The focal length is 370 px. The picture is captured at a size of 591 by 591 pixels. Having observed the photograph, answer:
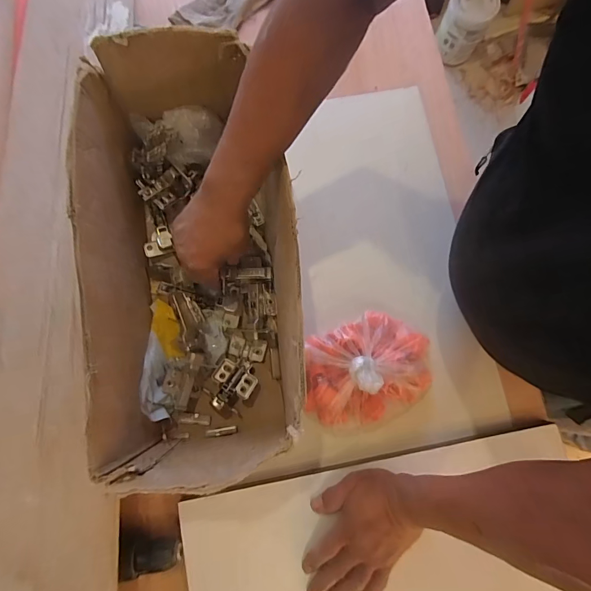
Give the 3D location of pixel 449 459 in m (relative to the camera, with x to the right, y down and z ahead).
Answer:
(0.197, 0.210, 0.473)

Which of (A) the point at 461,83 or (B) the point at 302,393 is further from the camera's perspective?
(A) the point at 461,83

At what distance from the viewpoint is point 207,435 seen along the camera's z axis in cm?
48.9

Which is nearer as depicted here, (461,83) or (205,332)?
(205,332)

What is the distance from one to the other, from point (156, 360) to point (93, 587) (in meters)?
0.240

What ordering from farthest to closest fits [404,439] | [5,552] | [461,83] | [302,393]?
[461,83] > [404,439] > [5,552] > [302,393]

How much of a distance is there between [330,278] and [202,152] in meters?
0.246

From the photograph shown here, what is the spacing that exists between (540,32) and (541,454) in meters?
1.839

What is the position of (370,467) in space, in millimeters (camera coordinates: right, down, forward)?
(96, 222, 477)

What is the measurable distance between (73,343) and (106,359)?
12.6cm

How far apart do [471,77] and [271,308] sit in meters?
1.526

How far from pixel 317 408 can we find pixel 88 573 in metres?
0.297

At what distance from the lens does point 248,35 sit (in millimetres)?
627

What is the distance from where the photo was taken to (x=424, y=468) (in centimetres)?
46.8

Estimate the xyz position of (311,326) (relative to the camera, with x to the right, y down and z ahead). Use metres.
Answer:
(0.022, 0.045, 0.531)

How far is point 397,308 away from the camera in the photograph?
1.803 ft

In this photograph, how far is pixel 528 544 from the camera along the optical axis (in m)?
0.271

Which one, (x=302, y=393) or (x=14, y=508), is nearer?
(x=302, y=393)

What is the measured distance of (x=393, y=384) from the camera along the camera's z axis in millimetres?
467

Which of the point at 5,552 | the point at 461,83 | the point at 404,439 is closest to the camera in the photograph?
the point at 5,552

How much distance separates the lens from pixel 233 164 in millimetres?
367

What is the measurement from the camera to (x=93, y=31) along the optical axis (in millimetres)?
567

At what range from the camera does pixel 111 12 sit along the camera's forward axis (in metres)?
0.581
